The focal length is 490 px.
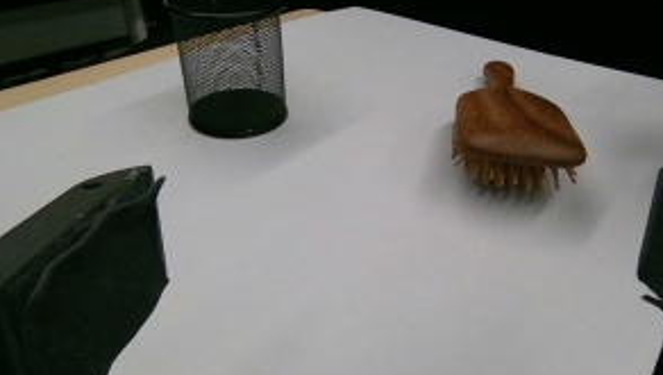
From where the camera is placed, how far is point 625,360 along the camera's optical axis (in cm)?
22.6

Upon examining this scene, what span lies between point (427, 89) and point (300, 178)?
0.195 metres

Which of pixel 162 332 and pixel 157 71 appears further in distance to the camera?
pixel 157 71

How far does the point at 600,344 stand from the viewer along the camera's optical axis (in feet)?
0.765

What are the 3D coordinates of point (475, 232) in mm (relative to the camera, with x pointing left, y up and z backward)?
(-91, -28, -304)

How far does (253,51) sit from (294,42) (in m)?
0.240

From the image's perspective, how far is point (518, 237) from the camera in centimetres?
30.1

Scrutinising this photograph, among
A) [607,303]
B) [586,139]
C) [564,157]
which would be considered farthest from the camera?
[586,139]

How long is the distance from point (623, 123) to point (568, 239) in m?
0.198

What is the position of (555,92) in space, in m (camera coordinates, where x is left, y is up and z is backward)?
(-0.227, 0.097, -0.482)

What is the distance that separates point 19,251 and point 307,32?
1.942ft

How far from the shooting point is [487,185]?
34.7 cm

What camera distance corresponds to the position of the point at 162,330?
247 millimetres

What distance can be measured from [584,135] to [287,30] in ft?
1.248

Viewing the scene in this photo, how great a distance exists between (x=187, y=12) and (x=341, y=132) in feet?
0.479

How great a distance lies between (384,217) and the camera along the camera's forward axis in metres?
0.319

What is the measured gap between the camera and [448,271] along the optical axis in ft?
0.908

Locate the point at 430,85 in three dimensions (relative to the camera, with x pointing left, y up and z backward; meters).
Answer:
(-0.101, 0.104, -0.493)

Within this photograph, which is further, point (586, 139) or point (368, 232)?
point (586, 139)

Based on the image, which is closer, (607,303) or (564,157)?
(607,303)

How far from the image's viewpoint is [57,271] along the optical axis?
66 mm

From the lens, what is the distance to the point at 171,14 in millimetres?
358

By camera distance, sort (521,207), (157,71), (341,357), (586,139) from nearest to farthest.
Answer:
(341,357) < (521,207) < (586,139) < (157,71)
